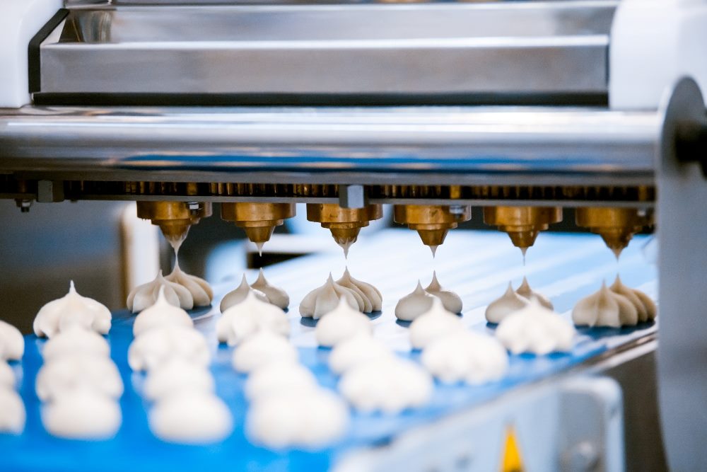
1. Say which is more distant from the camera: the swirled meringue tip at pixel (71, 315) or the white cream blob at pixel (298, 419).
the swirled meringue tip
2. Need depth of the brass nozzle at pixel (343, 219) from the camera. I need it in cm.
108.0 cm
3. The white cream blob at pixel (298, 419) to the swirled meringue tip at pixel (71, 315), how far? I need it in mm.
283 mm
